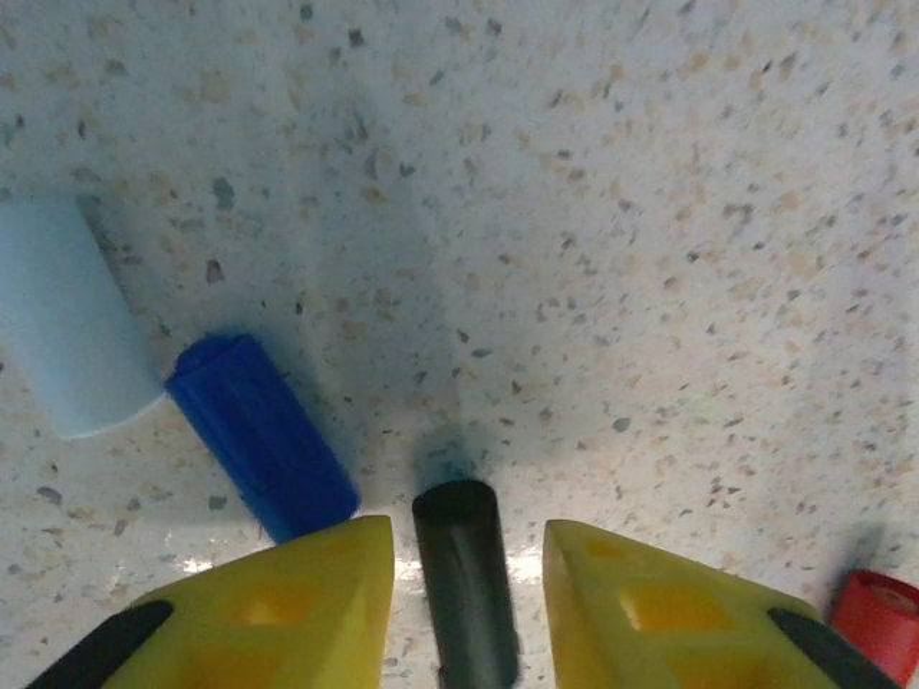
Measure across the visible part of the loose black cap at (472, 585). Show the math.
Physical span: about 1.5 cm
Opposite edges: (427, 593), (509, 579)
Apparent span = sqrt((509 - 427)^2 + (593 - 579)^2) = 83 px
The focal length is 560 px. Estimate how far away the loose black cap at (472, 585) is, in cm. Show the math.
Depth = focal length * physical span / apparent span = 560 * 1.5 / 83 = 10.1 cm
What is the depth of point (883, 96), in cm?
9.8
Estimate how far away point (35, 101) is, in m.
0.075
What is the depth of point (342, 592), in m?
0.066
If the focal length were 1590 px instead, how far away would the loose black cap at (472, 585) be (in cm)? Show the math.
Depth = focal length * physical span / apparent span = 1590 * 1.5 / 83 = 28.7 cm
